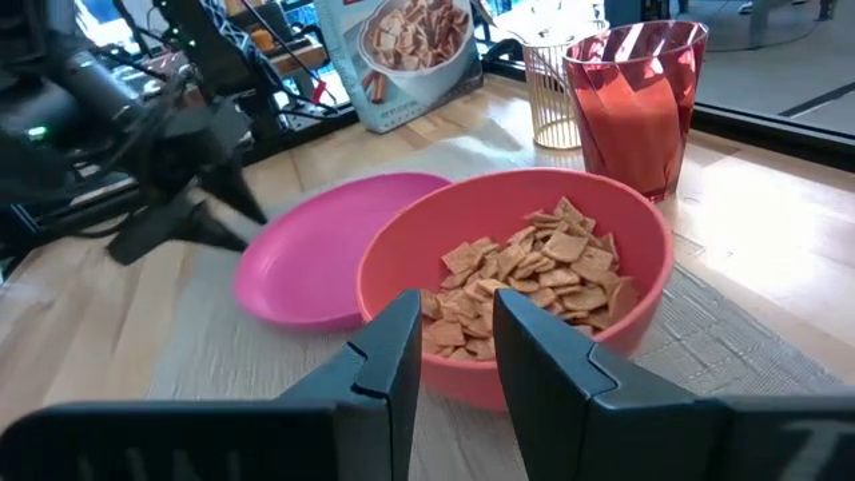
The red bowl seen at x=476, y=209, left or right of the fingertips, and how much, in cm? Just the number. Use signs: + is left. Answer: -2.2
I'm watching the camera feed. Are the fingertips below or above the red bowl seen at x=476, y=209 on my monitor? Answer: below
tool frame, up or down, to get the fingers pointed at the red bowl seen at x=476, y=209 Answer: down
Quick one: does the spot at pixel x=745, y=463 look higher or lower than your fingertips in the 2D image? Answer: lower
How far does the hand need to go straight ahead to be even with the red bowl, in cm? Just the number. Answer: 17.0
